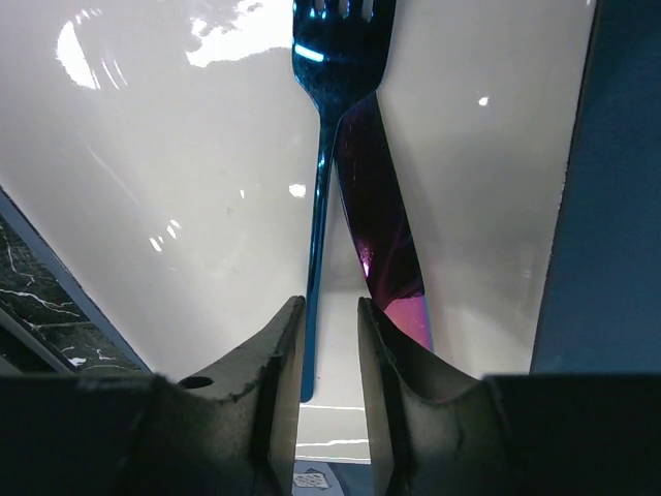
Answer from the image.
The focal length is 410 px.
The spot at (58, 20) and the spot at (583, 190): which of them is farther from the lens?
=> the spot at (583, 190)
The spot at (266, 89) and the spot at (593, 289): which of them is farther from the lens?
=> the spot at (593, 289)
The spot at (544, 339) and the spot at (632, 217): which of them is farther from the lens?
=> the spot at (544, 339)
Length of the straight line joining the spot at (58, 20) and the spot at (632, 217)? Answer in centimetres.
=> 17.5 centimeters
What's the camera depth reading for the spot at (119, 180)? Answer in centimetres.
=> 12.4 centimeters
I'm wondering how far the spot at (544, 339) is from the spot at (119, 180). Answer in centimetres.
=> 17.8 centimeters
How distant is the spot at (266, 89) from the spot at (593, 289)? Answer in centimetres.
=> 14.0 centimeters
